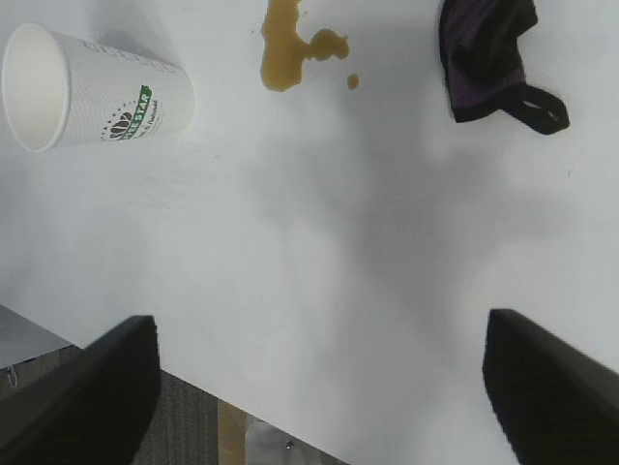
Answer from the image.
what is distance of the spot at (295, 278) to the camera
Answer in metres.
0.36 metres
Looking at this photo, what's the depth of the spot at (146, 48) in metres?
0.43 metres
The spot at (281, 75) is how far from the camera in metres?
0.35 metres
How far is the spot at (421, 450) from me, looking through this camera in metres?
0.32 metres
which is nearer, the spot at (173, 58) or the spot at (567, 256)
The spot at (567, 256)
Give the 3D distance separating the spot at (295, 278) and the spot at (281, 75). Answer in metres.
0.15 metres
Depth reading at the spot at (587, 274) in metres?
0.26 metres
